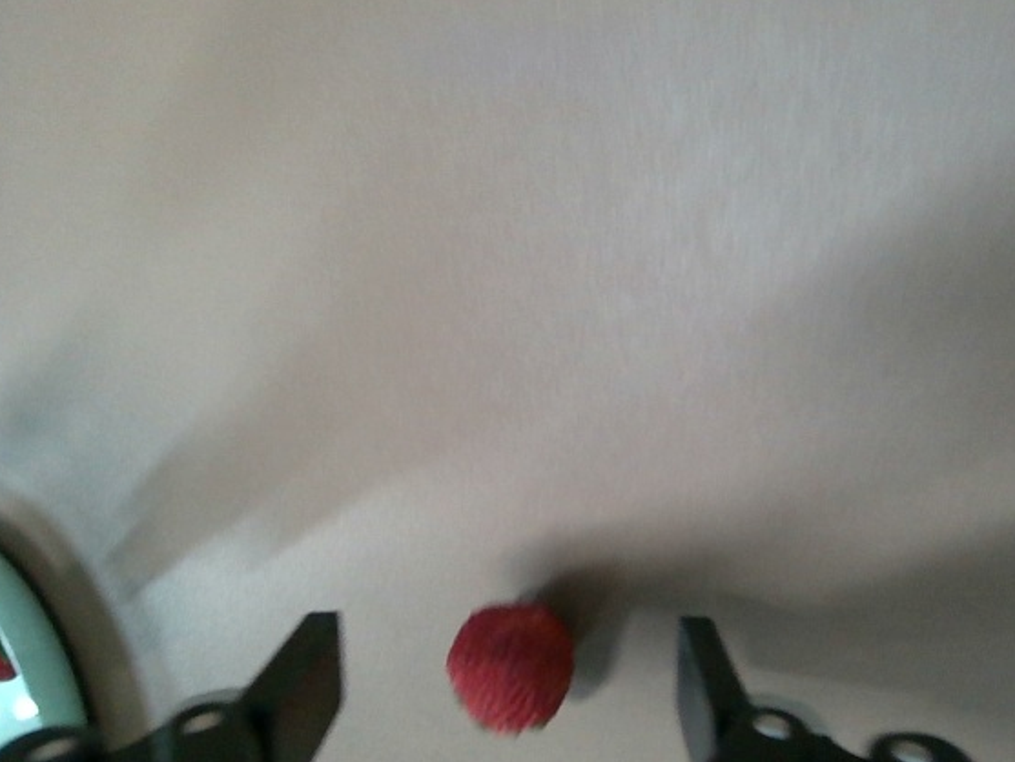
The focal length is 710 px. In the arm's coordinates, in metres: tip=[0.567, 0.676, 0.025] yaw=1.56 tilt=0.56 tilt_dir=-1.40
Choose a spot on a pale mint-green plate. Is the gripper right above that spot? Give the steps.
Pale mint-green plate: pixel (28, 691)
Spot straight below the gripper: (525, 632)
Error right in the picture: about -0.249 m
Error up in the picture: about -0.098 m
Picture right, in the arm's axes = (cos(yaw), sin(yaw)) = (cos(1.56), sin(1.56)) = (0.011, 1.000)
Picture up, in the arm's axes = (-sin(yaw), cos(yaw)) = (-1.000, 0.011)
Move = error right * picture right + error up * picture up = -0.249 * (0.011, 1.000) + (-0.098) * (-1.000, 0.011) = (0.095, -0.250) m
New position = tip + move = (0.567, 0.676) + (0.095, -0.250) = (0.662, 0.426) m
Length of the move = sqrt(0.095^2 + (-0.250)^2) = 0.267 m
Lined up (within 0.02 m)? 0.267 >= 0.02, so no
